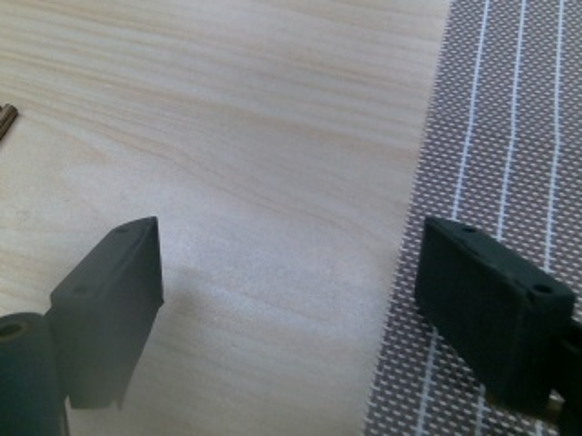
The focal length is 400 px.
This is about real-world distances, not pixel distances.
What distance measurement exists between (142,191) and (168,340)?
0.047 m

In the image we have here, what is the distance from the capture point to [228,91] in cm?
13.8

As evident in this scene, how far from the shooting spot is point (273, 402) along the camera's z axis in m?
0.098

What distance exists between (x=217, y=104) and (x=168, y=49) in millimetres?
34

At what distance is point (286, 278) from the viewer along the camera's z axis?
0.111 metres

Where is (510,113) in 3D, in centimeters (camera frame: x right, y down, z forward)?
(7.0, -3.4, 13.4)

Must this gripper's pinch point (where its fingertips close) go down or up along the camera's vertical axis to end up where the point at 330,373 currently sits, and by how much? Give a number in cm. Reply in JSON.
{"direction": "down", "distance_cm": 3.3}

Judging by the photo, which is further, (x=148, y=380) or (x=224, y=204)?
(x=224, y=204)

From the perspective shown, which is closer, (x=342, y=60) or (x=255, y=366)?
(x=255, y=366)

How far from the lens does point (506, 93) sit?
137 mm

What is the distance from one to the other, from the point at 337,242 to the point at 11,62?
141 millimetres

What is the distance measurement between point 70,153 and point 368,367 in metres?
0.114

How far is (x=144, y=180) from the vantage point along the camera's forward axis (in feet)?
0.403

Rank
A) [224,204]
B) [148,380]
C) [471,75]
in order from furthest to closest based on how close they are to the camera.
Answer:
[471,75], [224,204], [148,380]

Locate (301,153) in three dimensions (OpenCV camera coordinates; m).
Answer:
(0.003, -0.021, 0.128)

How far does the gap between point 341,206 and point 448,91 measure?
57 mm

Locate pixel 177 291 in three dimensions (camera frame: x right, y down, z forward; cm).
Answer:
(-3.2, 2.1, 10.9)

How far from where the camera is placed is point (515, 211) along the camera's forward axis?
0.120m

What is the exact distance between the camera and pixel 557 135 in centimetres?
13.1

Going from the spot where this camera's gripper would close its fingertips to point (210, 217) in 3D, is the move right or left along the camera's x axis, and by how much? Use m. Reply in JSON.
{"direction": "left", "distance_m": 0.023}

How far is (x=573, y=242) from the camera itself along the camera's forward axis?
0.382ft

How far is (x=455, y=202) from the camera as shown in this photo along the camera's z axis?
0.121m

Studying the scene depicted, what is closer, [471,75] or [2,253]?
[2,253]

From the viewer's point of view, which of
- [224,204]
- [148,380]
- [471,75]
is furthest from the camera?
[471,75]

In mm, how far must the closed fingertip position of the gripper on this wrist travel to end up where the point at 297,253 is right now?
5

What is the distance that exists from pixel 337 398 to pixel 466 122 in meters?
0.094

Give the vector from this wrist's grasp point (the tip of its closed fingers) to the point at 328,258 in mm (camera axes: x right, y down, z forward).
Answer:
(12, 5, 1)
